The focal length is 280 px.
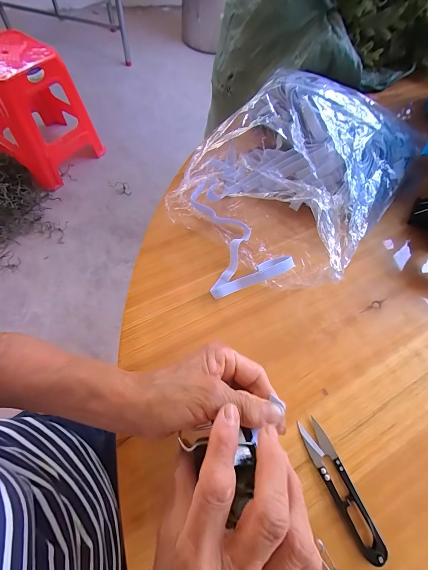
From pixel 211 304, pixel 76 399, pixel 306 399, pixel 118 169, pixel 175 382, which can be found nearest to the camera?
pixel 175 382

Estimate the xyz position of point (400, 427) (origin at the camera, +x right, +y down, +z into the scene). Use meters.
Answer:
(0.177, 0.134, 0.286)

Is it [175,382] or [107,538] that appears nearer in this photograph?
[175,382]

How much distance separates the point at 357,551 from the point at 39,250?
4.264 feet

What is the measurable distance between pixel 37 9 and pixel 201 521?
2888 mm

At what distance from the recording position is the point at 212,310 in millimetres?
318

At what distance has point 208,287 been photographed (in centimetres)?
32.9

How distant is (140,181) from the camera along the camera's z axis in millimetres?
1784

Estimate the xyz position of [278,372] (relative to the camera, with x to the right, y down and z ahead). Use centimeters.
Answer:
(6.5, 8.8, 29.8)

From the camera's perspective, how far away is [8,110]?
112.0 cm

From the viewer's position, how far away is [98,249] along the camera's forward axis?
1176mm

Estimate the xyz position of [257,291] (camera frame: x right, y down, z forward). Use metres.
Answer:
(0.050, 0.006, 0.331)

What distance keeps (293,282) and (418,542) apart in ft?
0.784

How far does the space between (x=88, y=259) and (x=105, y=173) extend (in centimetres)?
47.6

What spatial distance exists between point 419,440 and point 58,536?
0.345 meters

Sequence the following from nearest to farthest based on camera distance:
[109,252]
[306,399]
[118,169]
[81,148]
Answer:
[306,399] < [109,252] < [81,148] < [118,169]

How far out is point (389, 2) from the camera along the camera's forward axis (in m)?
0.487

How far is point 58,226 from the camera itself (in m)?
1.189

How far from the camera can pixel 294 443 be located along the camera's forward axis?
27.2 centimetres

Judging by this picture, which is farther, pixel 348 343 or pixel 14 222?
pixel 14 222

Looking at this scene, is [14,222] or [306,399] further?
[14,222]

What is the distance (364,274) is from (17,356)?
0.383 meters

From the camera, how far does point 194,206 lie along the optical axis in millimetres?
368
